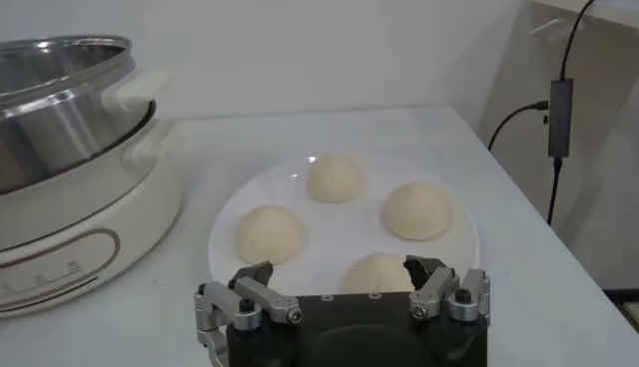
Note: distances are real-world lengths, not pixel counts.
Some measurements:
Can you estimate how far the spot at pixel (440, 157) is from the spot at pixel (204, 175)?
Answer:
Roughly 40.6 centimeters
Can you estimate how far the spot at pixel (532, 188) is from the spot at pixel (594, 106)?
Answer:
Roughly 23.6 centimeters
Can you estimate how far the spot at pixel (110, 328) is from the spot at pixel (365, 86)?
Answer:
Roughly 61.7 centimeters
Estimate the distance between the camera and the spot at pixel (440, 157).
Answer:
Roughly 56.5 centimeters
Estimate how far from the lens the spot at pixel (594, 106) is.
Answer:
Roughly 52.6 centimeters
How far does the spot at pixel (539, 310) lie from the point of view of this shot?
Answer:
Roughly 31.9 centimeters
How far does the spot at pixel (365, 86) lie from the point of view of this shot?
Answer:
Roughly 71.8 centimeters
